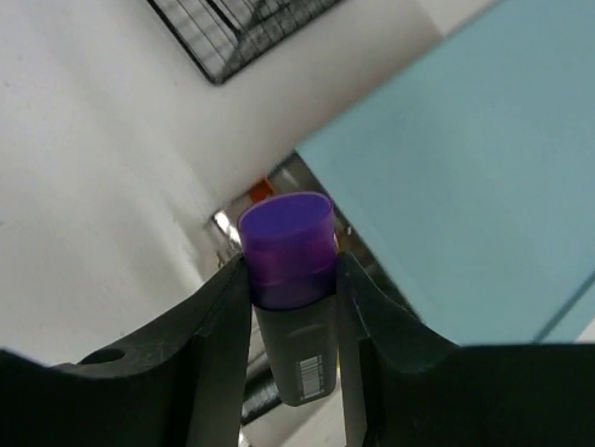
How far into the scene is the spot at pixel 493,312, counting from the camera (mm)? Answer in JSON. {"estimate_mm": 232}
For the spot at pixel 265,122 and the spot at pixel 390,124, whose distance to the camera is larger? Answer in JSON. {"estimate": "spot at pixel 265,122"}
Tell me how far it is between the spot at pixel 404,318 and the spot at pixel 265,122. [mm] Answer in JSON. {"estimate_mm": 290}
I want to know how far the spot at pixel 289,60 is from the camera. [mm] Answer in JSON. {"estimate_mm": 371}
Tell me if the spot at pixel 350,52 is nearer to the camera than 800 mm. Answer in JSON. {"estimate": true}
i need the depth for the spot at pixel 480,86
[mm] Answer in JSON. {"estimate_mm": 242}
Need depth of the spot at pixel 404,318 from the camera. [mm] Answer in JSON. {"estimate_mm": 92}
Estimate how far the spot at pixel 289,60 lies from the spot at pixel 493,312 in the physical scene. [mm] Answer in JSON. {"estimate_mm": 243}
